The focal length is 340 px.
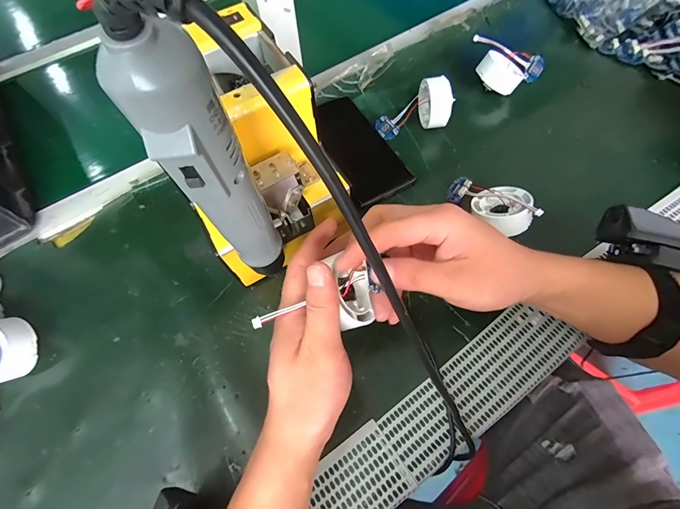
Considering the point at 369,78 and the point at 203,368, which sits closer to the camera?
the point at 203,368

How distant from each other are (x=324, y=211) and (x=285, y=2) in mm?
222

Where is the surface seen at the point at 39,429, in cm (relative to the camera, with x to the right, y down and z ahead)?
(-26.3, 15.3, 29.3)

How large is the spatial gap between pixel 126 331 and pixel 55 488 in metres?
0.126

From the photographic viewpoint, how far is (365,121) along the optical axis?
411 millimetres

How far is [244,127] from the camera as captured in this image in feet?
0.815

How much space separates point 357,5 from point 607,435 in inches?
38.92

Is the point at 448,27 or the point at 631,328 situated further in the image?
the point at 448,27

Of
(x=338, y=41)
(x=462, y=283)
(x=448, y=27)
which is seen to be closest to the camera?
(x=462, y=283)

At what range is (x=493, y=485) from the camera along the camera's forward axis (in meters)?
0.433

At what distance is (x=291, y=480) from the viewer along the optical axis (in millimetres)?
199

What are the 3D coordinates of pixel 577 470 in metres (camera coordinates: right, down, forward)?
(0.273, 0.248, 0.386)

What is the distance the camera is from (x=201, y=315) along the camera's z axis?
318 mm

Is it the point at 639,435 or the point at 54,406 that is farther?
the point at 639,435

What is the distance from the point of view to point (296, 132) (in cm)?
10.0

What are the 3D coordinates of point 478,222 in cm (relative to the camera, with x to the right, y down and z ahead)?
(9.3, -2.1, 22.6)

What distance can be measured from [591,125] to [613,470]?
0.398 m

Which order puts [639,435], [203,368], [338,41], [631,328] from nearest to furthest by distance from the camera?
[631,328] < [203,368] < [639,435] < [338,41]

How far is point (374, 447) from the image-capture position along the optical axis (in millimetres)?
265

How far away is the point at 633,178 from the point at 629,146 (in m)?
0.042

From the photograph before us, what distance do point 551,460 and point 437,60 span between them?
1.724ft

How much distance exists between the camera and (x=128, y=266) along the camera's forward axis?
34.8 cm

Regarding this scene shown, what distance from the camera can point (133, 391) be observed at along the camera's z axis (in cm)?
29.7
